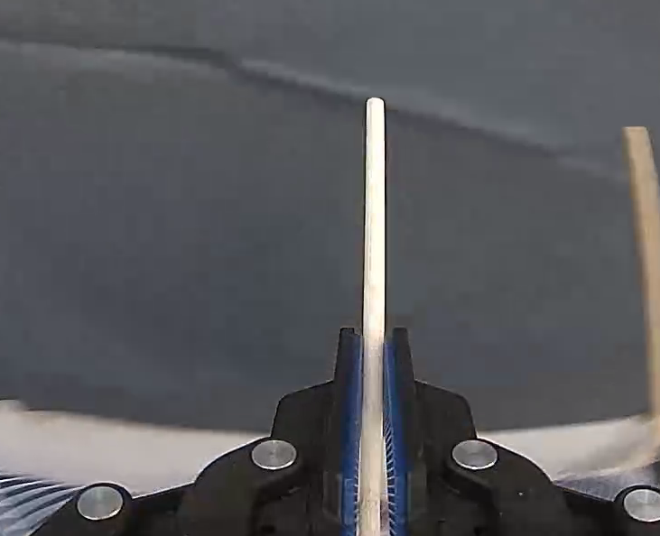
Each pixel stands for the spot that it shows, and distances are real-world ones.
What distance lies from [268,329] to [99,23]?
22.6 cm

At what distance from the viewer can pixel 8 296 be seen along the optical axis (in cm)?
32.6

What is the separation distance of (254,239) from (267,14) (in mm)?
133

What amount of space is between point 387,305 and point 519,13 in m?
0.210

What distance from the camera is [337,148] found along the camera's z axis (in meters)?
0.298

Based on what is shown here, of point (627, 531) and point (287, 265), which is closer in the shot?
point (627, 531)

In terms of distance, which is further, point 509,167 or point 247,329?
point 247,329

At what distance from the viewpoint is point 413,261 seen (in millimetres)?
360

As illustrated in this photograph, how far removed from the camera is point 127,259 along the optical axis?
1.055 ft

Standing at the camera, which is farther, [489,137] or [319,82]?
[489,137]

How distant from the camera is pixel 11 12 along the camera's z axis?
8.56 inches

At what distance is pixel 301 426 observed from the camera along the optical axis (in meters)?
0.090

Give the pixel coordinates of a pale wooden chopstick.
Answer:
(375, 217)

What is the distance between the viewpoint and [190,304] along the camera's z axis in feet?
1.158

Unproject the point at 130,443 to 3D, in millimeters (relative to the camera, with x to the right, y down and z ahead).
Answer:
(-168, 150, 433)

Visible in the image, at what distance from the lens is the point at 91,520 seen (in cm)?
6.8

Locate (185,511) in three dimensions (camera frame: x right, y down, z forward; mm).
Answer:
(-20, 34, 70)

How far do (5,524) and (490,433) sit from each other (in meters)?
0.451
